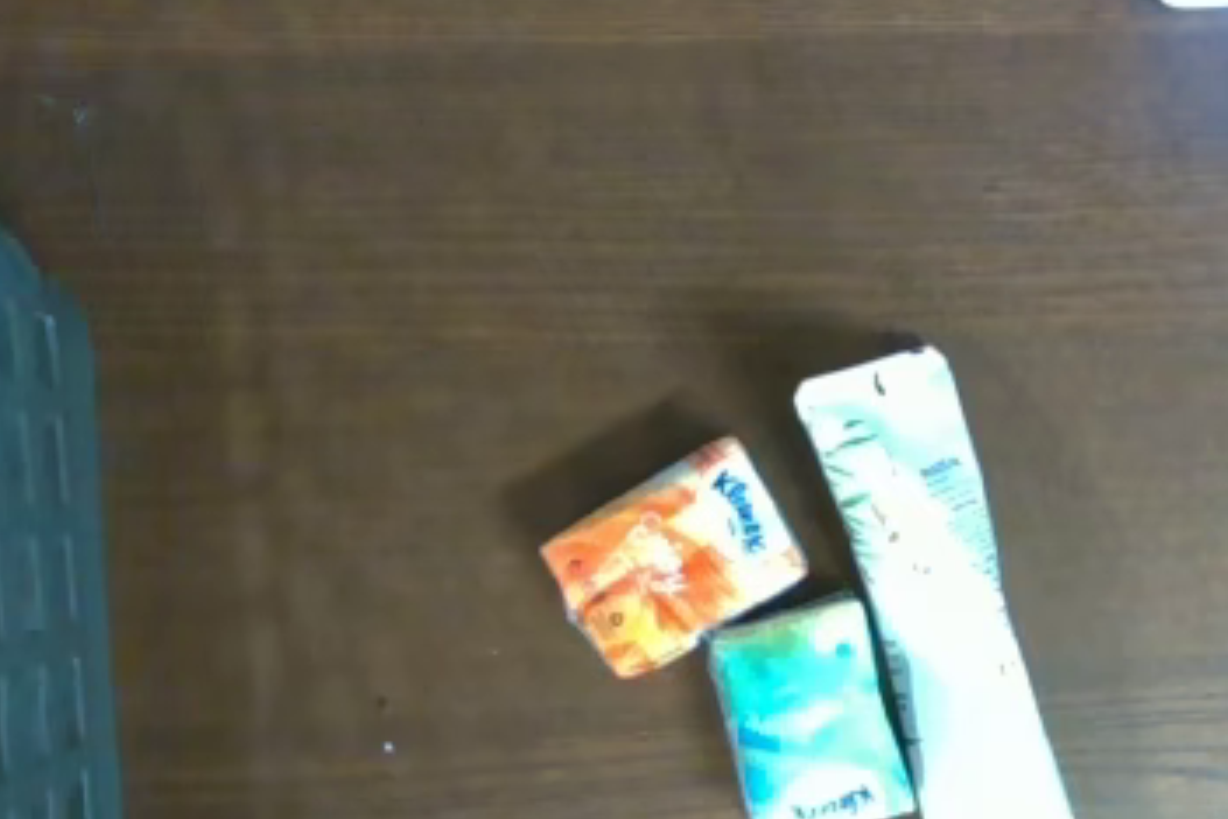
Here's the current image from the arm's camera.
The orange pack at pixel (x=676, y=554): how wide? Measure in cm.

5.3cm

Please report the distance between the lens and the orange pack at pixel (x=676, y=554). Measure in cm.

37.3cm

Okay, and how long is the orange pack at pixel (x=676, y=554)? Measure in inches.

3.0in

